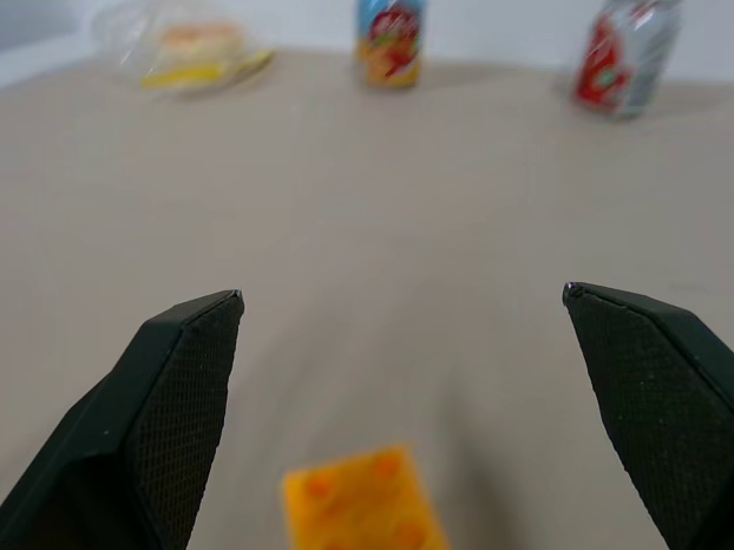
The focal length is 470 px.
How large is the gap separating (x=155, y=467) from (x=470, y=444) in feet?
0.40

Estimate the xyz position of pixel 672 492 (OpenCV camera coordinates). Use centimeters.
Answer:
(4.6, 3.3, 6.8)

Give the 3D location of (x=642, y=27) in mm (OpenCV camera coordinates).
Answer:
(227, -204, 376)

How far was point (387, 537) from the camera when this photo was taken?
11.0 cm

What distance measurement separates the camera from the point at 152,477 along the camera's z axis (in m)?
0.06

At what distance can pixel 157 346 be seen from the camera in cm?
6.9

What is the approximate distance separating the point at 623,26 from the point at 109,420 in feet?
1.52

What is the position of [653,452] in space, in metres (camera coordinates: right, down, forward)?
(0.046, 0.028, 0.073)

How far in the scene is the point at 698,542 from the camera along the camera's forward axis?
6.3 centimetres

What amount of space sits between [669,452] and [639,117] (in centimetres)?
49.2

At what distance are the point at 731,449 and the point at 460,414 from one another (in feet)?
0.38

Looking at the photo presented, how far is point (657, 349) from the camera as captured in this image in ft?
0.23

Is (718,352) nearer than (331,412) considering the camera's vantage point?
Yes

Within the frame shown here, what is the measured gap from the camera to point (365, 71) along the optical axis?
1.535 feet

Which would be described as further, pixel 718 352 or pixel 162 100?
pixel 162 100

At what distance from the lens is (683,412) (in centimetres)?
6.6

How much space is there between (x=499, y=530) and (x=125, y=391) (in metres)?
0.12

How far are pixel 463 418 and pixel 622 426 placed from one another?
90 mm

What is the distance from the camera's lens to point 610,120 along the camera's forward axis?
17.99 inches

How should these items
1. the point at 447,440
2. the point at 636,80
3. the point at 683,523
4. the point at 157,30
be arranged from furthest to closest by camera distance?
the point at 157,30, the point at 636,80, the point at 447,440, the point at 683,523

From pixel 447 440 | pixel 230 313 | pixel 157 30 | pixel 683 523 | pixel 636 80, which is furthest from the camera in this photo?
pixel 157 30

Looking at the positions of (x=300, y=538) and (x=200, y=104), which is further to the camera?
(x=200, y=104)

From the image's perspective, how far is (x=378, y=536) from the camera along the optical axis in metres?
0.11
